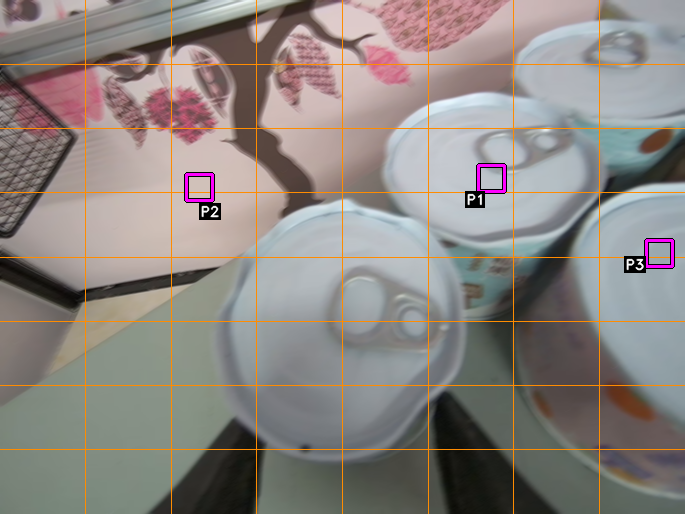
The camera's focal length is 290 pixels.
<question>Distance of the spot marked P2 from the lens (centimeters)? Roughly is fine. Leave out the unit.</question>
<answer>49</answer>
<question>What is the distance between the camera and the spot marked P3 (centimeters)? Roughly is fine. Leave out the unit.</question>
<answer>8</answer>
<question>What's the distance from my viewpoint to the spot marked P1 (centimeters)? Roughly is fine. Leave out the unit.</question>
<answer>10</answer>
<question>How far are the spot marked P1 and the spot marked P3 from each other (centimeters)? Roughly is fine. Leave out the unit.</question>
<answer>5</answer>
